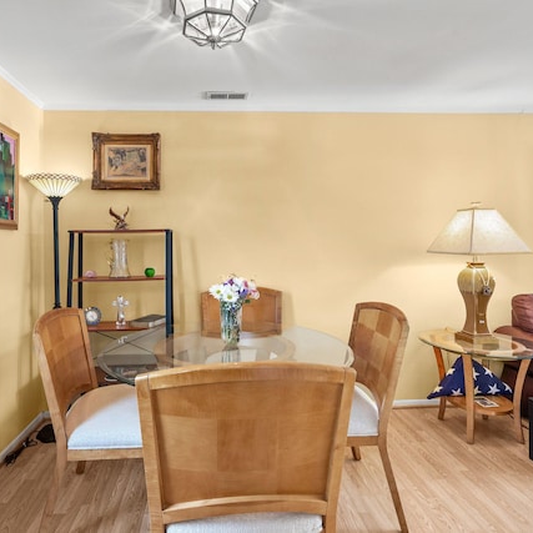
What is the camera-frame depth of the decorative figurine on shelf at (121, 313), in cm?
273.0
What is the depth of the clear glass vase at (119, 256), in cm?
275.2
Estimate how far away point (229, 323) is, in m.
1.964
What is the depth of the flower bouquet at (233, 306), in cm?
192.2
